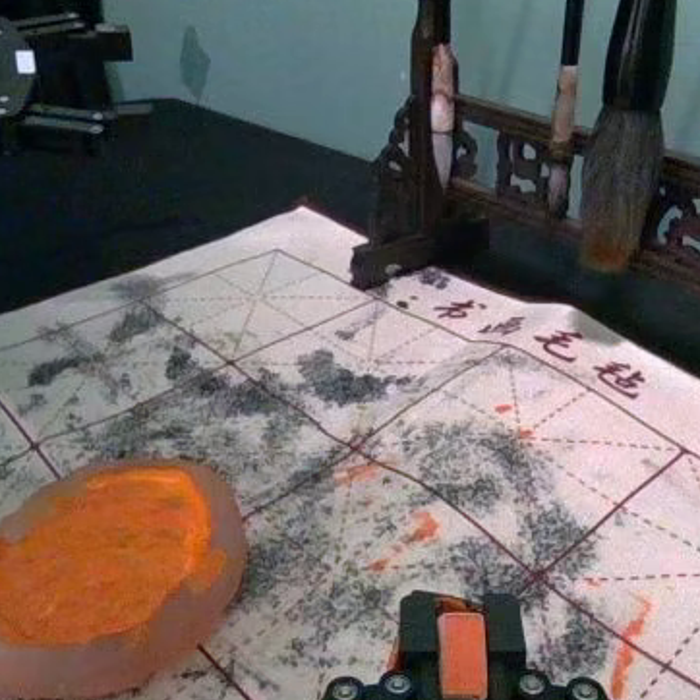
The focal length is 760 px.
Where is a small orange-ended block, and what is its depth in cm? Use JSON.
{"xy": [463, 633], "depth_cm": 14.8}
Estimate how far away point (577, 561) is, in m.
0.267
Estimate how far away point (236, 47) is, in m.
0.734
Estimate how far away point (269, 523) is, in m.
0.291
